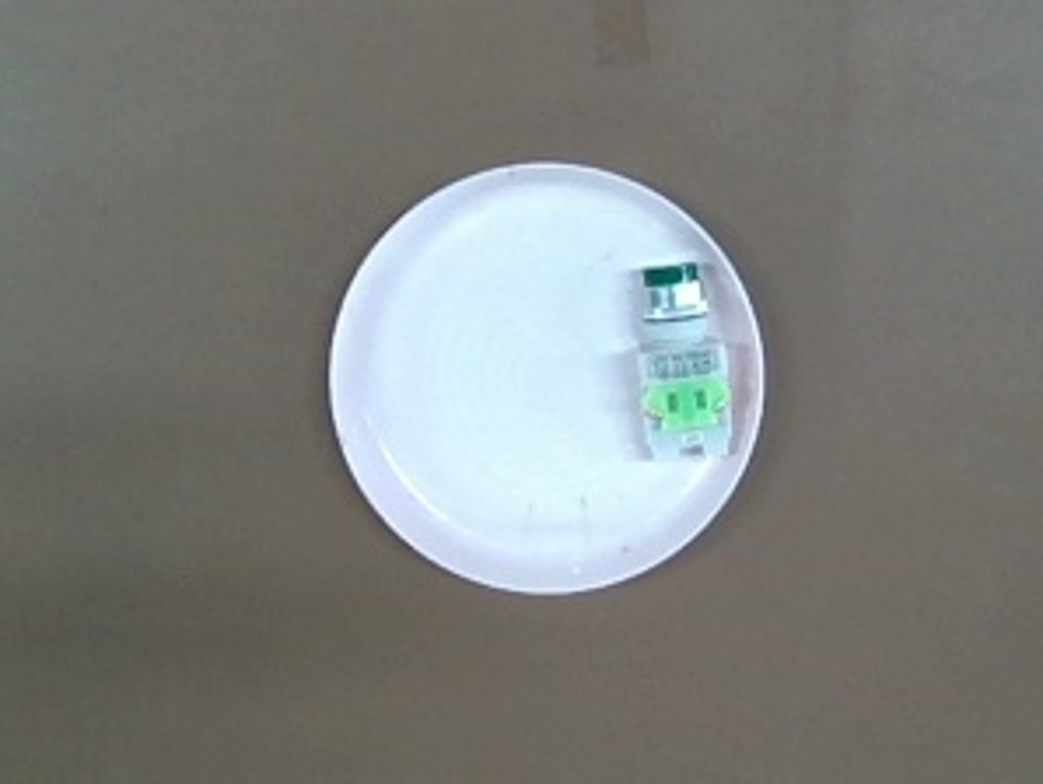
What's the depth of the plate in this frame?
A. 59.0cm
B. 34.9cm

A. 59.0cm

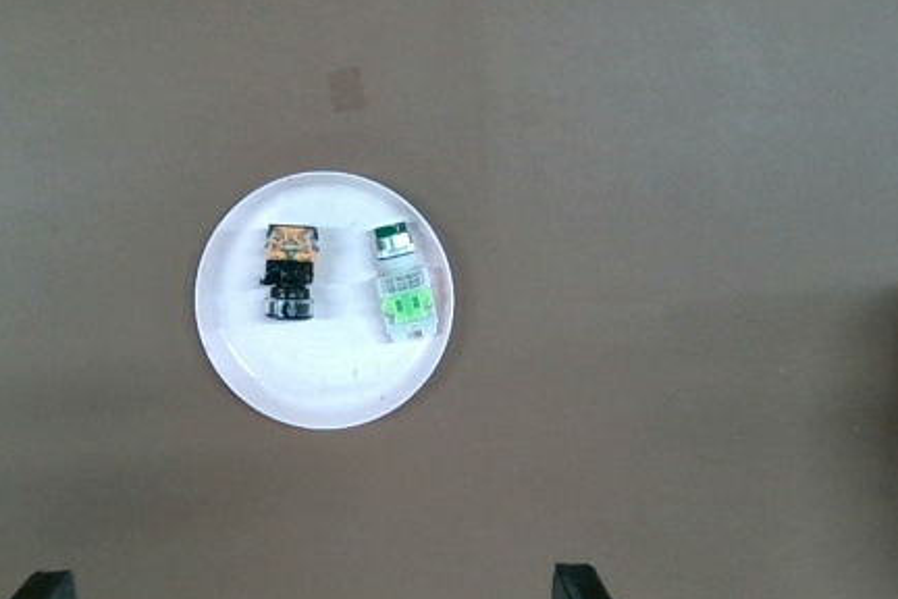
What's the depth of the plate located at x=329, y=371 in this frame?
A. 59.5cm
B. 29.1cm
C. 14.3cm

A. 59.5cm

